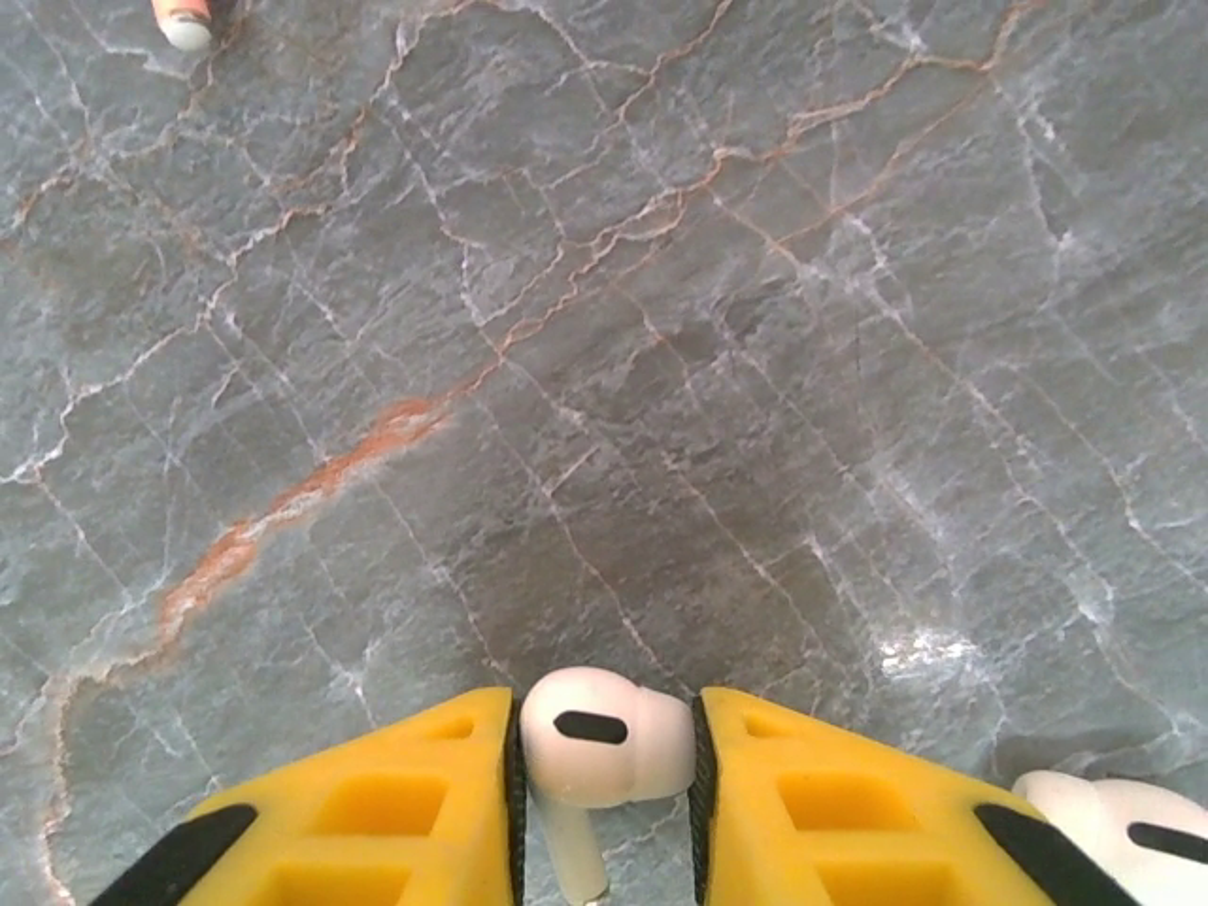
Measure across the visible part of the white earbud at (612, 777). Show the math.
True size ≈ 2.0 cm
Edge pixels: (533, 797), (694, 757)
Apparent size = √((694 - 533)² + (797 - 757)²) = 166 px
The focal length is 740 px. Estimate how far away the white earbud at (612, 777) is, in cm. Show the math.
Depth = focal length · true size / apparent size = 740 · 2.0 / 166 = 8.9 cm
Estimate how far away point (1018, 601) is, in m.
0.094
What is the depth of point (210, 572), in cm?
10.6
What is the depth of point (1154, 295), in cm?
8.9
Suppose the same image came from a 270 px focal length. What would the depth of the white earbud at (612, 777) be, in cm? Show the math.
Depth = focal length · true size / apparent size = 270 · 2.0 / 166 = 3.3 cm
